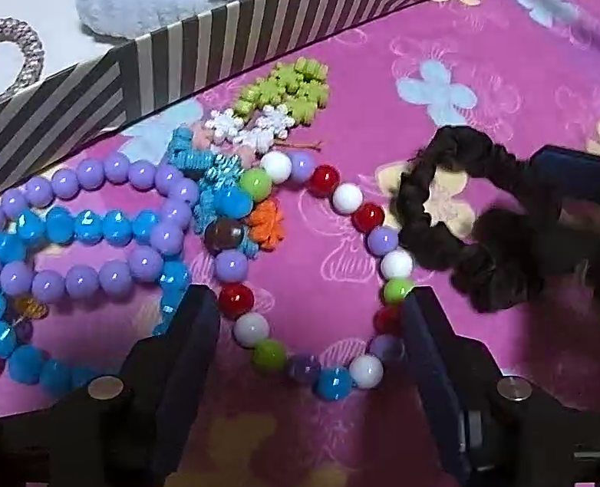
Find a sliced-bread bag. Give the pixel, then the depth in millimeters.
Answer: The camera can't see the sliced-bread bag from here.
